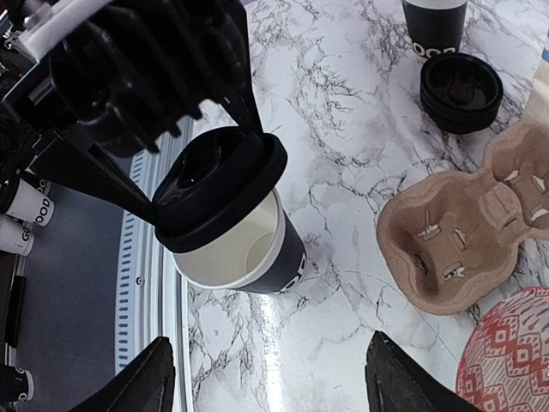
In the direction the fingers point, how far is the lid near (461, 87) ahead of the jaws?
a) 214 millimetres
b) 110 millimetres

a) 214 millimetres

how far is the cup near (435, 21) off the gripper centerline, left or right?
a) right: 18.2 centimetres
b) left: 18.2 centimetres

a) right: 18.2 centimetres

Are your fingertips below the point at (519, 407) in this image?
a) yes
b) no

b) no

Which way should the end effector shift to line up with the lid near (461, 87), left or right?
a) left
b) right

b) right

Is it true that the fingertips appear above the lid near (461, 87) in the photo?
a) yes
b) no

b) no

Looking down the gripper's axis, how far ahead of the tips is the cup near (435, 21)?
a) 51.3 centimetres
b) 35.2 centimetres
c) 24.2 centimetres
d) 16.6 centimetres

c) 24.2 centimetres

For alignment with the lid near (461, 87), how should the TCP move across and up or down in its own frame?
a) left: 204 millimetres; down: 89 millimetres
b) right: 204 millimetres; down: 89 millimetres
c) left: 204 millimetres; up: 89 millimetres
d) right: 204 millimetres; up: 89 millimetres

d) right: 204 millimetres; up: 89 millimetres

